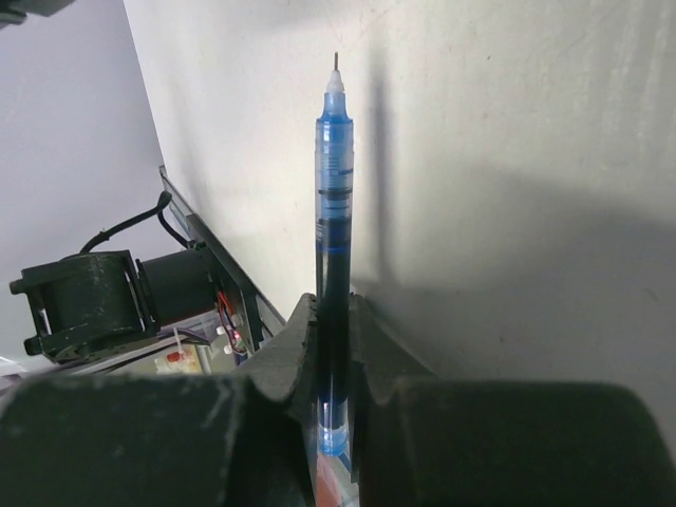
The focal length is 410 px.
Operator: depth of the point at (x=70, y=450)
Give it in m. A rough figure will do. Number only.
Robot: 0.03
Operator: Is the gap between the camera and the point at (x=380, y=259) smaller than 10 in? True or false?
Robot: True.
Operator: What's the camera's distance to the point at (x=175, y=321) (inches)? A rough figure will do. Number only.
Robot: 14
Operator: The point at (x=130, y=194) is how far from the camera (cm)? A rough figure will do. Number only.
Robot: 62
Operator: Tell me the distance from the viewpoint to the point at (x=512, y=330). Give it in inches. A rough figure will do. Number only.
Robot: 3
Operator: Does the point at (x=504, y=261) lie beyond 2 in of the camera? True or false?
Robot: True.
